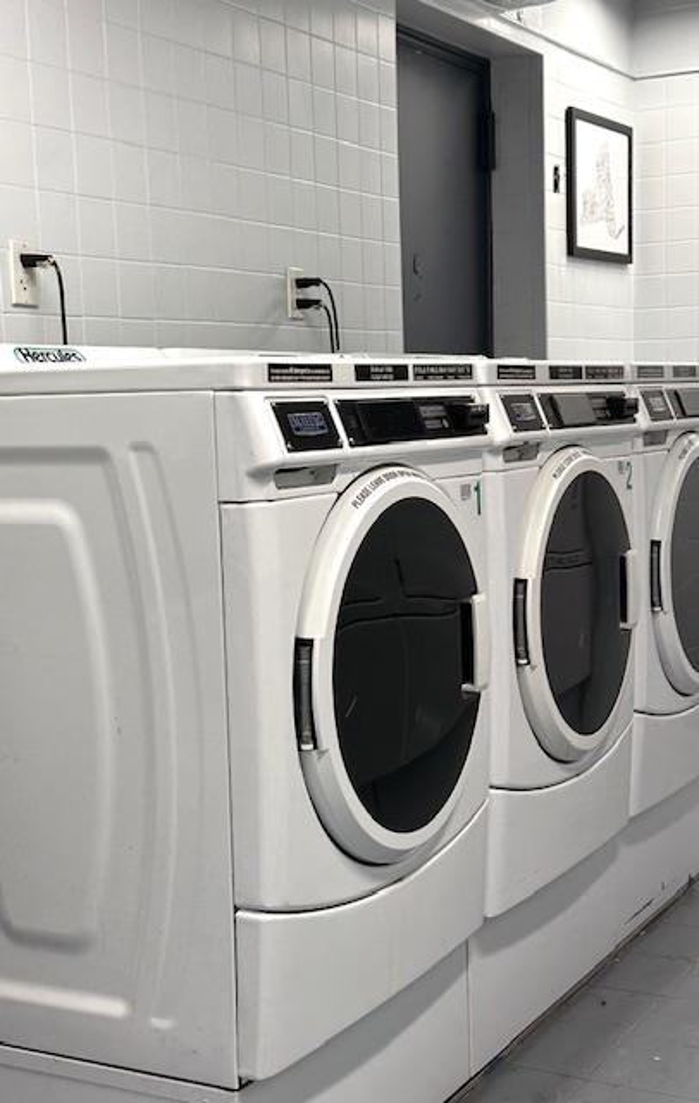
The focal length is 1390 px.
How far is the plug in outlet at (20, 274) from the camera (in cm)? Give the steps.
Endpoints: (21, 242), (24, 308)
Physical span ≈ 13.6 cm
Span in the image = sqrt((24 - 21)^2 + (308 - 242)^2) = 66 px
Depth = focal length * physical span / span in the image = 1390 * 13.6 / 66 = 286.4 cm
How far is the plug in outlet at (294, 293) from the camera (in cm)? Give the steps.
Endpoints: (294, 267), (293, 319)
Physical span ≈ 13.9 cm
Span in the image = sqrt((294 - 293)^2 + (319 - 267)^2) = 52 px
Depth = focal length * physical span / span in the image = 1390 * 13.9 / 52 = 371.6 cm
